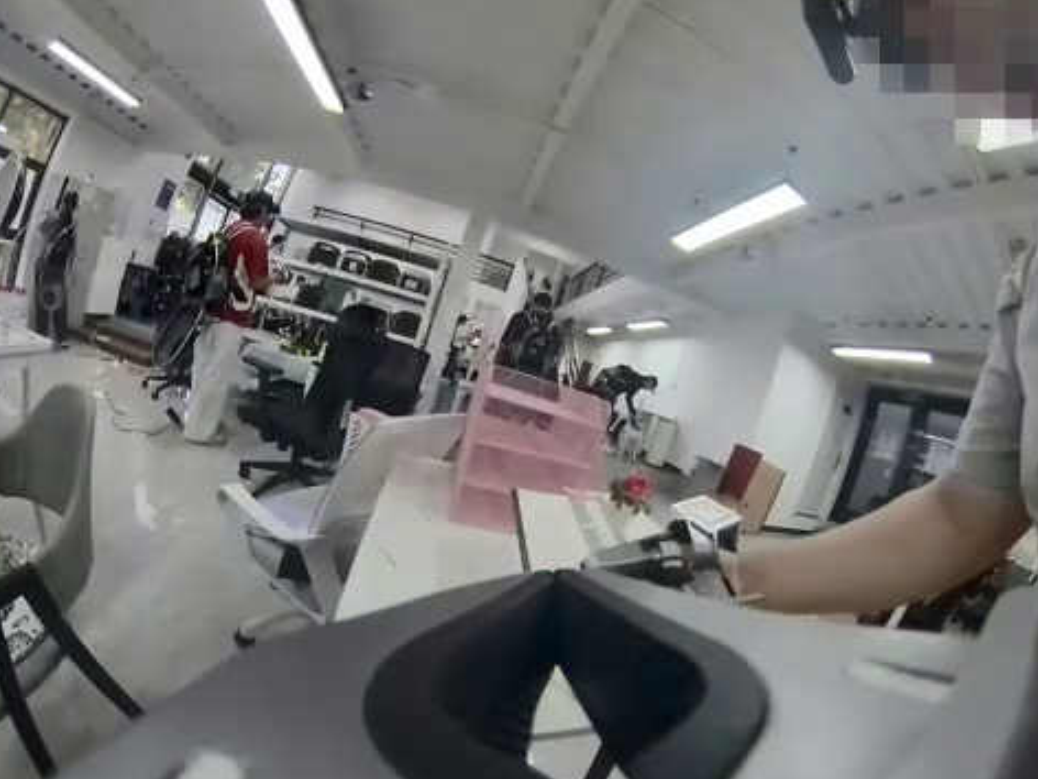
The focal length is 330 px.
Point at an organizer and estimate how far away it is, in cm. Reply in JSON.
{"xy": [509, 450], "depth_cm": 58.5}
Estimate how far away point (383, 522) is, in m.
0.49
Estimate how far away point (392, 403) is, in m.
2.33
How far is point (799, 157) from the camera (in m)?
1.46
